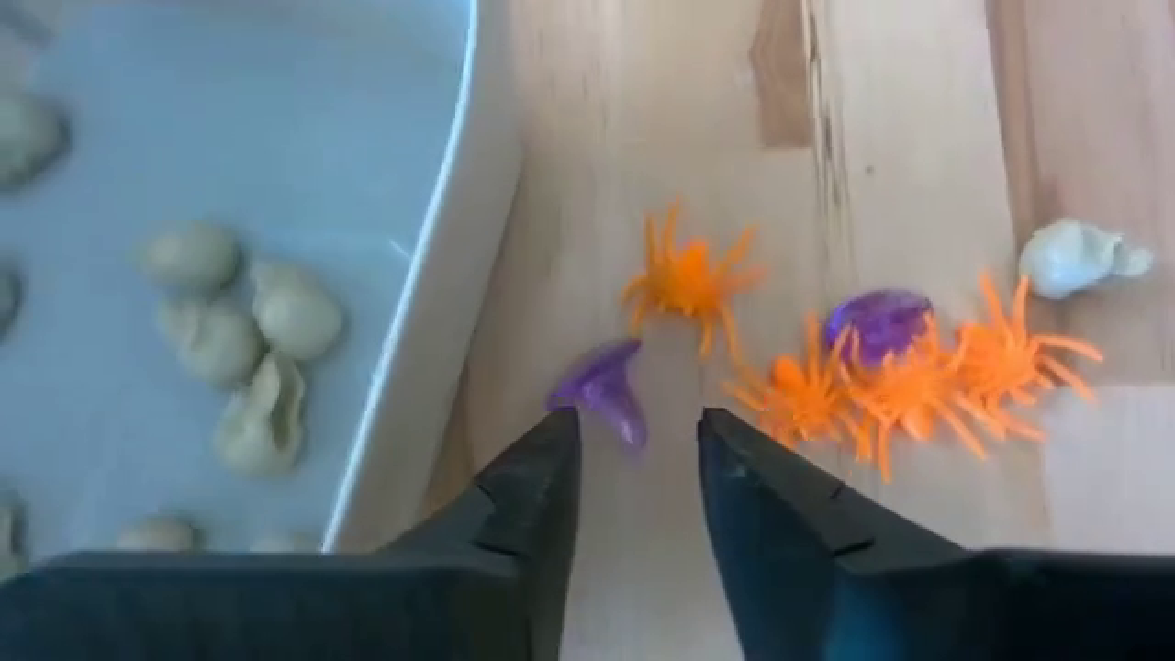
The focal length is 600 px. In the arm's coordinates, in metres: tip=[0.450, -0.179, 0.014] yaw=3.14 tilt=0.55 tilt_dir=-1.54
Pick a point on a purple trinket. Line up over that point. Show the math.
Purple trinket: pixel (606, 390)
Spot straight below the gripper: (640, 441)
Gap right in the image ≈ -0.007 m
Gap up in the image ≈ 0.011 m
Image right, in the arm's axes = (cos(yaw), sin(yaw)) = (cos(3.14), sin(3.14)) = (-1.000, 0.002)
Image up, in the arm's axes = (-sin(yaw), cos(yaw)) = (-0.002, -1.000)
Move = gap right * image right + gap up * image up = -0.007 * (-1.000, 0.002) + 0.011 * (-0.002, -1.000) = (0.007, -0.011) m
New position = tip + move = (0.450, -0.179) + (0.007, -0.011) = (0.457, -0.190) m
Distance to move = sqrt(0.007^2 + (-0.011)^2) = 0.013 m
Already lined up (within 0.02 m)? 0.013 < 0.02, so yes
